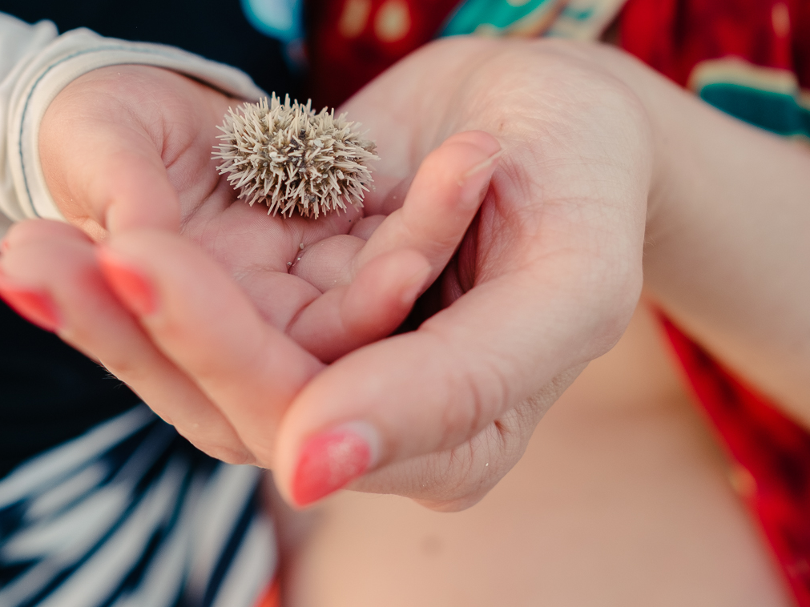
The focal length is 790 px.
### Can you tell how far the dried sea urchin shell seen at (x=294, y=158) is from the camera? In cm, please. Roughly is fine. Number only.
19

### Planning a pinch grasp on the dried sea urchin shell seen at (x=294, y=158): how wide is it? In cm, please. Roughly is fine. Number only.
4

